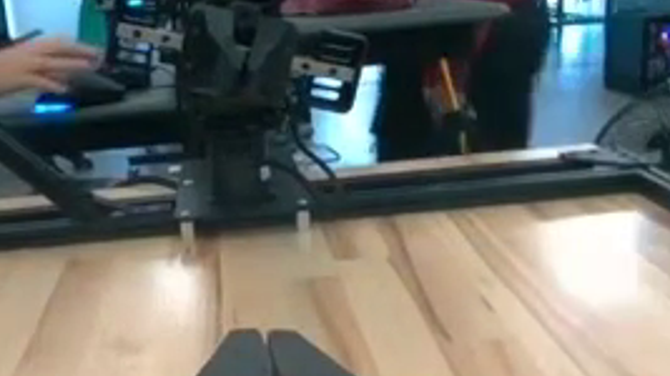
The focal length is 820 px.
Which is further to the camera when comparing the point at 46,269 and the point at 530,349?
the point at 46,269

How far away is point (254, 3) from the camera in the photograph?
591 mm

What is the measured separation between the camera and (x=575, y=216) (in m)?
0.737

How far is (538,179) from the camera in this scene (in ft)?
2.616

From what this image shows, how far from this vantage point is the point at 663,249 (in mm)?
662

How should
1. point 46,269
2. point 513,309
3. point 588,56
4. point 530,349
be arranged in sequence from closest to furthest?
1. point 530,349
2. point 513,309
3. point 46,269
4. point 588,56

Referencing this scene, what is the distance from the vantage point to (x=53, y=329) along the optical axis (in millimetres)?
556

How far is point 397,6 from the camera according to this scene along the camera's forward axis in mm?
1143

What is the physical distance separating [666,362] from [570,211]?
0.860 feet

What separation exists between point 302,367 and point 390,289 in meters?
0.521

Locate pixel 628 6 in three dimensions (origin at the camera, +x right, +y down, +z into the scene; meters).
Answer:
(1.467, -0.926, 4.542)

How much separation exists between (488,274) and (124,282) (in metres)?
0.280

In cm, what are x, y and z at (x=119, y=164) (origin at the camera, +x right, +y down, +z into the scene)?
(-28.3, -3.2, 103.6)

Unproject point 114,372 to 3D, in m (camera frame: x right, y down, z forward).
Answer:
(-0.141, 0.118, 0.500)

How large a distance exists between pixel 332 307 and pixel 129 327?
14.5 centimetres

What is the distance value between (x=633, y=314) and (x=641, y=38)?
4.219m

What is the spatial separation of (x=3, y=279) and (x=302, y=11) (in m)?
0.612

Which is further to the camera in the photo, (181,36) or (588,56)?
(588,56)

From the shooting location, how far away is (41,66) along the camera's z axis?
106.2cm

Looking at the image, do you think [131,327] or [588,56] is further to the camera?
[588,56]

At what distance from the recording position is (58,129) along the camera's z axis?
1.001 meters

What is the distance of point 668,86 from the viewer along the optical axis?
4.043 m

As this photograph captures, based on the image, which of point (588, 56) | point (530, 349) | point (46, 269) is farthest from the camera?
point (588, 56)
